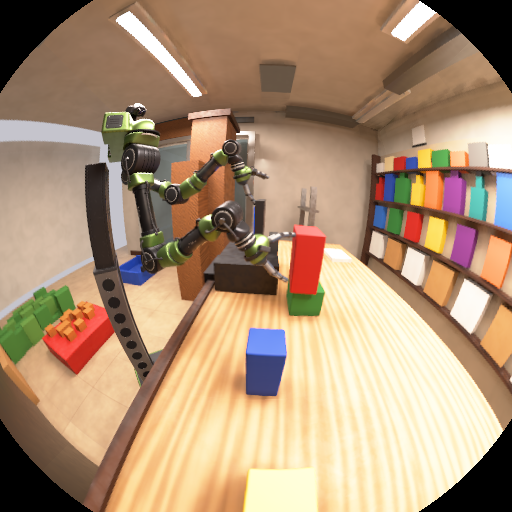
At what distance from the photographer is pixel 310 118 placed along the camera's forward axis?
267.2 cm

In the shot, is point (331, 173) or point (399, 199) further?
point (331, 173)

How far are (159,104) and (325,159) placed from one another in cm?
336.4

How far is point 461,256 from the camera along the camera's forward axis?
97.8cm

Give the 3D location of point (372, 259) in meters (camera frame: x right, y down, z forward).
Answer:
(2.249, 0.068, 3.038)

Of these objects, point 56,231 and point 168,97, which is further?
point 56,231

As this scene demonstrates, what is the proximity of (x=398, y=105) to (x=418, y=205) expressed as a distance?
68.20 inches

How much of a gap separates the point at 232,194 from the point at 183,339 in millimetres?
2635

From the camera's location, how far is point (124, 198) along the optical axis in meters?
3.604

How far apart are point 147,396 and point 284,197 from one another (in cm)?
356.1

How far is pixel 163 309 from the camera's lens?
2.173 meters

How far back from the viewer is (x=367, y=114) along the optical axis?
6.568 ft

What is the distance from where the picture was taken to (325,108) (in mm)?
2428

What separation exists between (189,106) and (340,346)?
401.6 centimetres

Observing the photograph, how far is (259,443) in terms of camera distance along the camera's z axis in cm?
24.2

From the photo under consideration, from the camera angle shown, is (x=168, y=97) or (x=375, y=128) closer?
(x=168, y=97)

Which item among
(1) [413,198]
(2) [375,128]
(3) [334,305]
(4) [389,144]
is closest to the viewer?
(3) [334,305]

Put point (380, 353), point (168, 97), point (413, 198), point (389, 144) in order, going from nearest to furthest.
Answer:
point (380, 353) < point (413, 198) < point (168, 97) < point (389, 144)

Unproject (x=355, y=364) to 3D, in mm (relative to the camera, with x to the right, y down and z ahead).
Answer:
(312, 340, 444)

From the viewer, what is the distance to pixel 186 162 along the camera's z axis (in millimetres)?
1828

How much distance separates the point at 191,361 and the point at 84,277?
4116 mm

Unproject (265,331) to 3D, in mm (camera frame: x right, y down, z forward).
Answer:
(21, 164, 373)

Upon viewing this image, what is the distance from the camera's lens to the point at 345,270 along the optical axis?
116.3 cm
